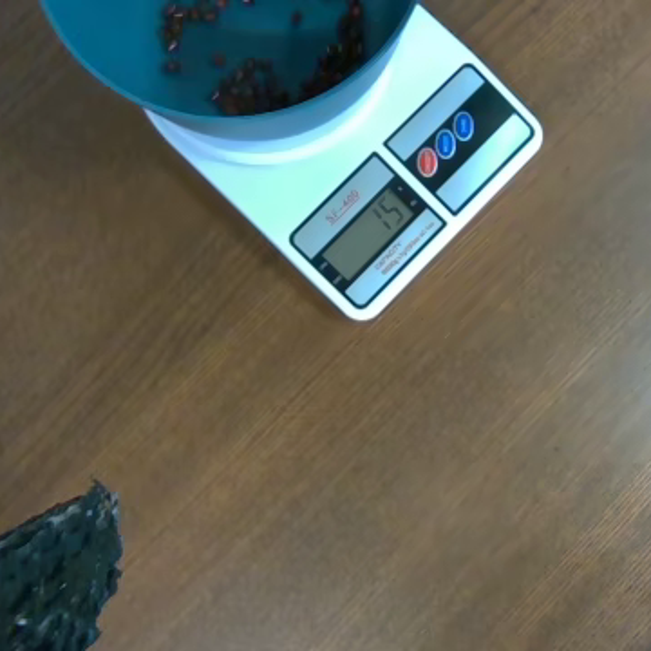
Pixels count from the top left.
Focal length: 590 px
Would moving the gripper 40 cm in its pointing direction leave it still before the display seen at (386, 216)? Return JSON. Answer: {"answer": false}
